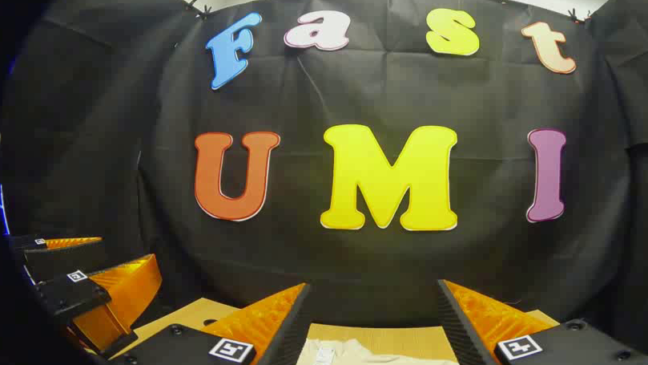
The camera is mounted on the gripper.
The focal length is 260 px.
distance camera the spot at pixel [293, 152]
Options: 160 millimetres | 721 millimetres | 340 millimetres | 75 millimetres
Answer:
721 millimetres
Let me know the depth of the spot at pixel [447, 136].
Options: 968 millimetres | 607 millimetres
Answer:
607 millimetres
Please tell me the depth of the spot at pixel [522, 149] as seen from the camera.
Options: 547 millimetres | 979 millimetres | 306 millimetres | 171 millimetres
Answer:
547 millimetres
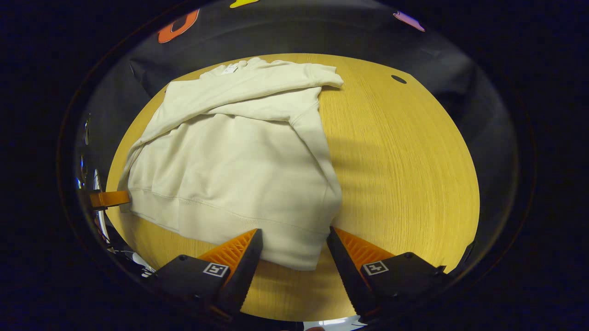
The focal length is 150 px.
distance camera the spot at pixel [233, 85]
Options: 246 millimetres | 1346 millimetres | 764 millimetres | 433 millimetres
Answer:
246 millimetres
Let me know the depth of the spot at pixel [268, 270].
Options: 165 millimetres | 116 millimetres | 233 millimetres
Answer:
116 millimetres
Please tell me the depth of the spot at pixel [273, 274] as seen from the camera.
Options: 183 millimetres | 114 millimetres
Answer:
114 millimetres
